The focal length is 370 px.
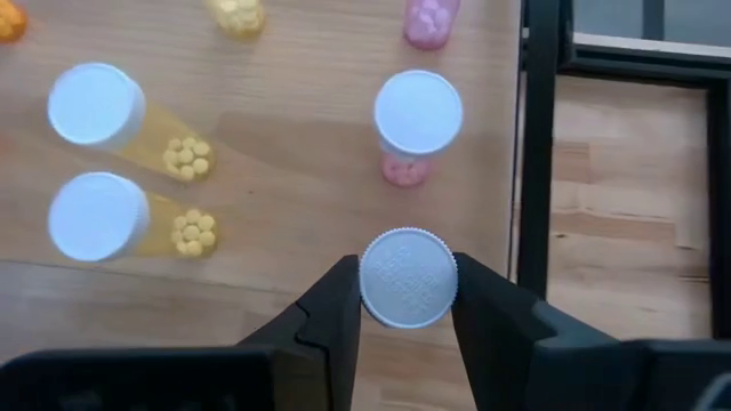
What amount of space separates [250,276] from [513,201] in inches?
4.88

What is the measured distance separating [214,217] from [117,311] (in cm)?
21.5

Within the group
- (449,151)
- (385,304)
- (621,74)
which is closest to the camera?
(385,304)

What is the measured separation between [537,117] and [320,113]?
0.315 ft

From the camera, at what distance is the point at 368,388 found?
0.296 metres

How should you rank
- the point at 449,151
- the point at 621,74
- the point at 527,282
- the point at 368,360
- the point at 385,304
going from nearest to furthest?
the point at 385,304, the point at 527,282, the point at 449,151, the point at 368,360, the point at 621,74

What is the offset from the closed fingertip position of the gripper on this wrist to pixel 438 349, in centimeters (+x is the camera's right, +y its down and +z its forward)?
(4.3, 9.9, 19.1)

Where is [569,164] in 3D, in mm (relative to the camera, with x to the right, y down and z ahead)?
(173, -36, 324)

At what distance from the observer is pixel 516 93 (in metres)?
0.176

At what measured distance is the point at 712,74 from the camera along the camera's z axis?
0.319 meters

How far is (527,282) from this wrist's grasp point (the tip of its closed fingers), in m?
0.050

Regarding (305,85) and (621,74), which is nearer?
(305,85)

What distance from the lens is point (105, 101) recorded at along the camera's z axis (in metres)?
0.113

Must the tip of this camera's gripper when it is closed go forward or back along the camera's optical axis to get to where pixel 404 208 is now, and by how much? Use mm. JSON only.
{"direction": "forward", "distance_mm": 60}

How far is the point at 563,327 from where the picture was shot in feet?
0.209

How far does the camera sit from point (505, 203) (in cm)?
16.8

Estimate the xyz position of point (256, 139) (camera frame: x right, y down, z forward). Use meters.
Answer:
(-0.055, -0.032, 0.176)

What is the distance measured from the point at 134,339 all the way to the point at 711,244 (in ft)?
1.602

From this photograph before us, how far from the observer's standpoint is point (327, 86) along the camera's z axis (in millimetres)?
180

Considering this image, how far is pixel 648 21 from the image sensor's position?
333 millimetres

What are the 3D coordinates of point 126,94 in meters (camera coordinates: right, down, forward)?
(-0.076, -0.035, 0.113)

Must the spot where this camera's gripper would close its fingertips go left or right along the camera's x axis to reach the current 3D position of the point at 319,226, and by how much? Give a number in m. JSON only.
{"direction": "left", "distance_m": 0.035}

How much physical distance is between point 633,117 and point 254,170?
1.089 ft

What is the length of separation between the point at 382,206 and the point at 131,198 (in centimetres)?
9.7

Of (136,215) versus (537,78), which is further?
(537,78)

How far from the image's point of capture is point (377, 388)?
296 mm

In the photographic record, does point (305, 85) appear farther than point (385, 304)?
Yes
